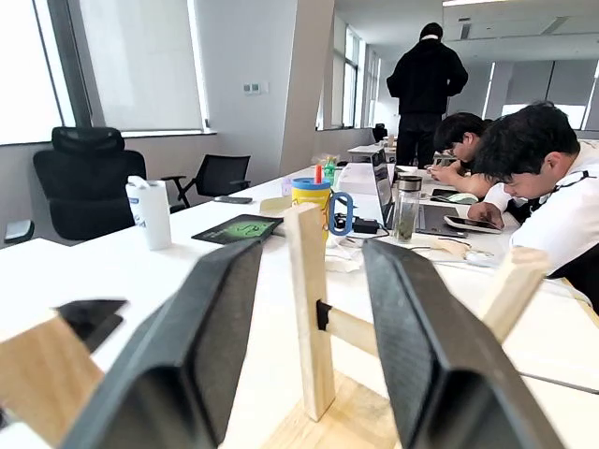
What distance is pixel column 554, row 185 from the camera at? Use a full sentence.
From the viewpoint of this photo, pixel column 554, row 185 is 28 inches away.
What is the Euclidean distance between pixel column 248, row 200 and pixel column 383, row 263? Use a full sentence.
In the real scene, pixel column 248, row 200 and pixel column 383, row 263 are separated by 46 inches, point to point.
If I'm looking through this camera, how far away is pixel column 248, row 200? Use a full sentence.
The camera sees pixel column 248, row 200 at a depth of 47 inches.
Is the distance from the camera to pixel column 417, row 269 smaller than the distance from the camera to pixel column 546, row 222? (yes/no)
yes
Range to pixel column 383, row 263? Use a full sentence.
The z-distance from the camera to pixel column 383, row 263 is 3 inches.
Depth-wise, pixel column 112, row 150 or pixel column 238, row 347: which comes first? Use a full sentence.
Between pixel column 112, row 150 and pixel column 238, row 347, the one more in the foreground is pixel column 238, row 347.
